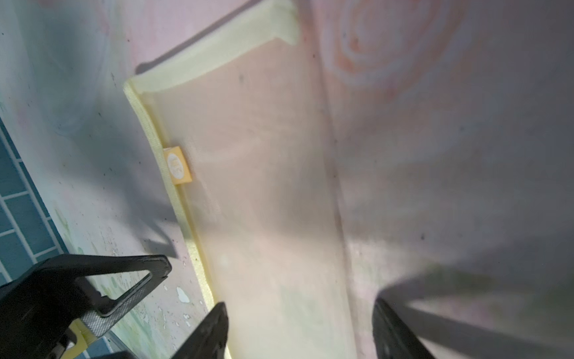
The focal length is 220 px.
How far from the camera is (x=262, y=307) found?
143mm

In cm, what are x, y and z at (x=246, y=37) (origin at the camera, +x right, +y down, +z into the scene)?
(-1.6, -5.1, 8.8)

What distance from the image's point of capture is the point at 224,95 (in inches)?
4.06

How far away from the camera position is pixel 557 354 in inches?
2.52

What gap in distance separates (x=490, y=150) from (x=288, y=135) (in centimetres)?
6.4

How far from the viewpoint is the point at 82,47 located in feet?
0.547

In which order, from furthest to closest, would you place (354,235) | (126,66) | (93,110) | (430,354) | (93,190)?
(93,190) → (93,110) → (126,66) → (354,235) → (430,354)

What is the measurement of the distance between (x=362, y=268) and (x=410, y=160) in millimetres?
47

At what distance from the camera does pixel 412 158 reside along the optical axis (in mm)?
70

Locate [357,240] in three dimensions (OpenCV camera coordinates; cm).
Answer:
(2.9, 2.3, 9.0)

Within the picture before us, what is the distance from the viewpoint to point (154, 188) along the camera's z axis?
0.572 ft

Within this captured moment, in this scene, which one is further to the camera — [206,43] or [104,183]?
[104,183]

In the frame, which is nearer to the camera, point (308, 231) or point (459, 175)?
point (459, 175)

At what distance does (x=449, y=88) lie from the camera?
60 millimetres

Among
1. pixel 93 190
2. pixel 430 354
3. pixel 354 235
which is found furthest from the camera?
pixel 93 190

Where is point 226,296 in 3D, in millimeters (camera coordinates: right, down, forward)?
(-44, 81, 165)

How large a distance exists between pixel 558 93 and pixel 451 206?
0.112 feet

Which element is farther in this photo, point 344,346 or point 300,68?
point 344,346

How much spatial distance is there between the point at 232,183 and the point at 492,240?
0.352 feet

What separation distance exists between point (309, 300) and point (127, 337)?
50.7 centimetres

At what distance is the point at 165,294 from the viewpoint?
0.238 m

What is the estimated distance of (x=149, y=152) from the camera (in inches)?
6.35

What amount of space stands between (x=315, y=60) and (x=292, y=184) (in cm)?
4.6
